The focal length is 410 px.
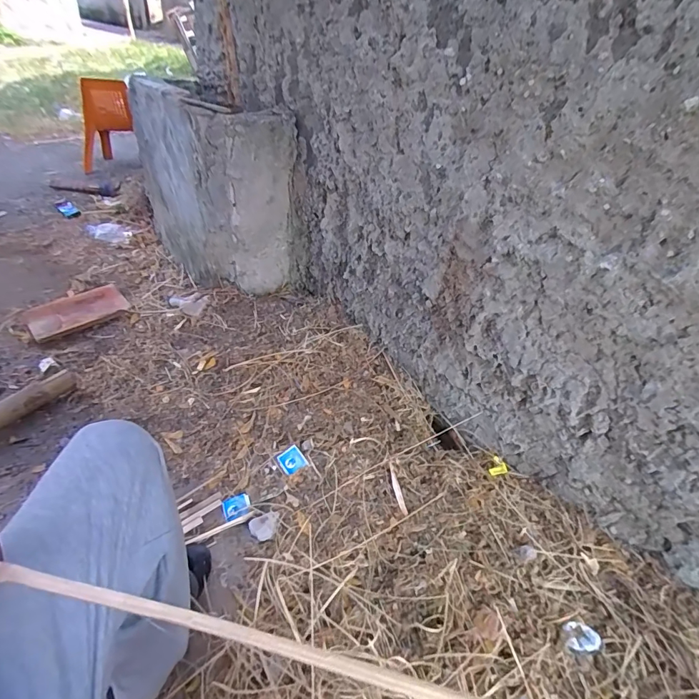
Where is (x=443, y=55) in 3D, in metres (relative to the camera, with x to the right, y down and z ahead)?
(0.182, -0.570, 0.804)

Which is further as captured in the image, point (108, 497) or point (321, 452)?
point (321, 452)

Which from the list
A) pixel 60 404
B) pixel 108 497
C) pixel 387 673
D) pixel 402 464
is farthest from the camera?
pixel 60 404

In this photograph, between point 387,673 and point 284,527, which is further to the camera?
point 284,527

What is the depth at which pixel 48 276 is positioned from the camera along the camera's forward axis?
5.303 feet

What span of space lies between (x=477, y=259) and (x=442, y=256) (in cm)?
10.4

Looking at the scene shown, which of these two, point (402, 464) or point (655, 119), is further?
point (402, 464)

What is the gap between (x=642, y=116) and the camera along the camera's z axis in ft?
1.989

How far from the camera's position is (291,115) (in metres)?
1.196

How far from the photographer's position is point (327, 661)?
283 millimetres

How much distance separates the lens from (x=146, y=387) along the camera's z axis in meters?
1.185

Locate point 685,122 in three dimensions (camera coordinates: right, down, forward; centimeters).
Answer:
(46.1, -31.1, 56.9)

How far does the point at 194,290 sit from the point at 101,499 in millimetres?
1133

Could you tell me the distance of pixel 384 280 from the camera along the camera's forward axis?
1167 mm

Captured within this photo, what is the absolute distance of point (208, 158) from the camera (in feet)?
3.949

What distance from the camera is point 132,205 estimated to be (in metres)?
1.962

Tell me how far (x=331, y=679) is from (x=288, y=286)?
1141 millimetres

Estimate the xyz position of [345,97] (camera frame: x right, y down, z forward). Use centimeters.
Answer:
(-1.0, -62.8, 103.4)

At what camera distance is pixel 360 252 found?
118.9 centimetres

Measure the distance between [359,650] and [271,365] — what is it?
73.3 centimetres

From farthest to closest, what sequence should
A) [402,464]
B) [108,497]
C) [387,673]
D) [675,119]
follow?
[402,464] → [675,119] → [108,497] → [387,673]

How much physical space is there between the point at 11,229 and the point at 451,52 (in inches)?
76.39

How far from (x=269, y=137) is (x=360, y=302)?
54.5 cm
